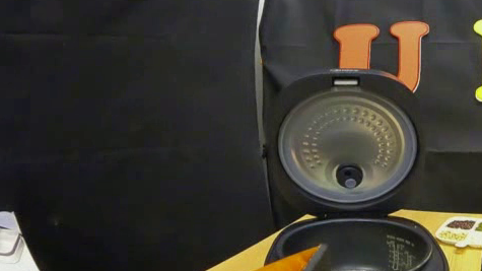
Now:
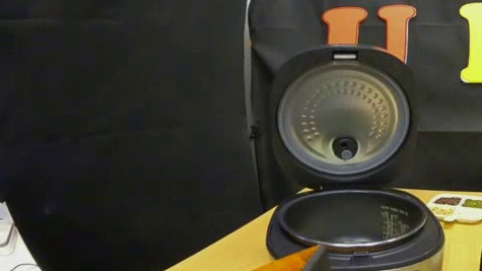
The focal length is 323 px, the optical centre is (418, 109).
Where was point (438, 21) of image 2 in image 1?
[452, 38]
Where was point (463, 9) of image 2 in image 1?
[477, 25]
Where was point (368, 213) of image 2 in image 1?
[373, 243]
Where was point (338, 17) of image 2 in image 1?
[350, 35]
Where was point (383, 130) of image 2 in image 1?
[389, 158]
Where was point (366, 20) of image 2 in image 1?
[379, 38]
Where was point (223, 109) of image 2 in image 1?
[234, 126]
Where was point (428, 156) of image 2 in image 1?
[442, 178]
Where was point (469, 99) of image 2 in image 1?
out of view
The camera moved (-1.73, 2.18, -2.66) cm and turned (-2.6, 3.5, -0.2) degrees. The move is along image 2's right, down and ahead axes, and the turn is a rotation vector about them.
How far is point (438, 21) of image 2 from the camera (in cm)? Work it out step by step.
Same point in image 1: (452, 38)
Lens distortion: too large to triangulate
Depth by eye ≈ 97.6 cm
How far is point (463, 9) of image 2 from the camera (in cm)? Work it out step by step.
Same point in image 1: (477, 25)
Lens distortion: too large to triangulate
Depth by eye ≈ 96.3 cm
